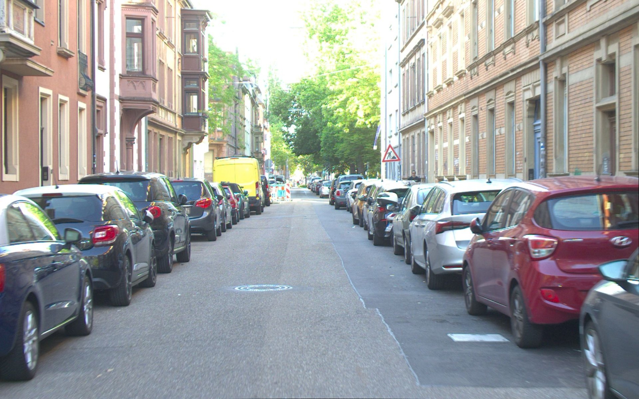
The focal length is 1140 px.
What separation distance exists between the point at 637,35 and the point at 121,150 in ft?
74.0

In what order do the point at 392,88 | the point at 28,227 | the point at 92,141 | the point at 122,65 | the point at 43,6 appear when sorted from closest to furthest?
the point at 28,227, the point at 43,6, the point at 92,141, the point at 122,65, the point at 392,88

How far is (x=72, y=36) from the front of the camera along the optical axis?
103ft

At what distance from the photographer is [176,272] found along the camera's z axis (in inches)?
725

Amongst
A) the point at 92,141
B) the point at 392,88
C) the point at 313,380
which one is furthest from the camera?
the point at 392,88

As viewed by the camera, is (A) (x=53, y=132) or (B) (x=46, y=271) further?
(A) (x=53, y=132)

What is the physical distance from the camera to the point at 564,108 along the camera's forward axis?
2517 cm

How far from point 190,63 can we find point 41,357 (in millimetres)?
53515

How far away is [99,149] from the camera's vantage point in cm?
3467

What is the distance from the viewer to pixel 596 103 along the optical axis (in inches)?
879

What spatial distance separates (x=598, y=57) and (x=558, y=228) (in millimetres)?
13139

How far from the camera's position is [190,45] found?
6143 centimetres

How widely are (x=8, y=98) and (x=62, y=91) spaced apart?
16.6 ft

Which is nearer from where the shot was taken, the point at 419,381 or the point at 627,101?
the point at 419,381

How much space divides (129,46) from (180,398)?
3295cm

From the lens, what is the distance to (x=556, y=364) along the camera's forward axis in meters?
9.46

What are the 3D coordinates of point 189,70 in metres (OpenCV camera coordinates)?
(-6.86, -6.66, 61.18)

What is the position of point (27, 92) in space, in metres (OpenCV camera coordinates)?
(-6.56, -2.32, 25.78)

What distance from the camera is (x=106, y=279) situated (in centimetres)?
1297

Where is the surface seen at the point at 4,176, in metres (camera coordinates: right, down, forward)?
(-6.50, -0.40, 23.72)

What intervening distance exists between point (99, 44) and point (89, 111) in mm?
2303

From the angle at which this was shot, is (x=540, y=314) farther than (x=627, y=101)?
No

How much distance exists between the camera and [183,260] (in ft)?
68.7
